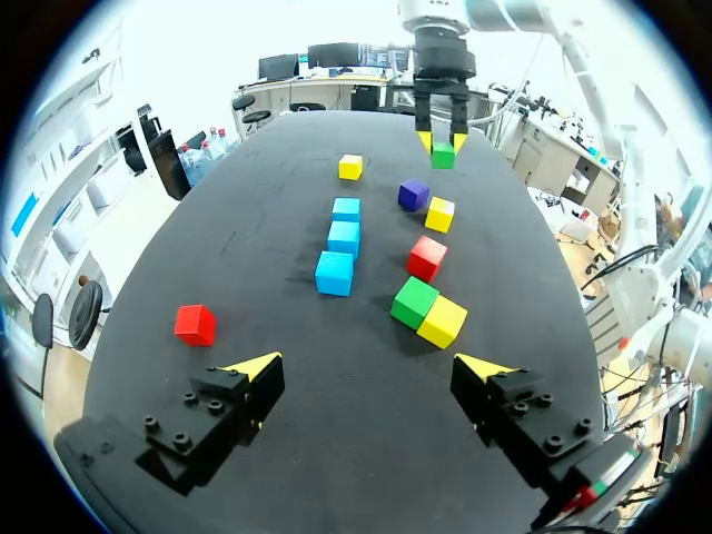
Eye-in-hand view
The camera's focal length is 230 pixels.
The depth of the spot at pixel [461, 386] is 0.089 m.
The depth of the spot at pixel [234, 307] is 0.211 m.
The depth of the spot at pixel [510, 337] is 0.204 m.
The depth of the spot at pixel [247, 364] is 0.089 m.
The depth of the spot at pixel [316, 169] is 0.377 m.
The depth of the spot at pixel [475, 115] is 2.121 m.
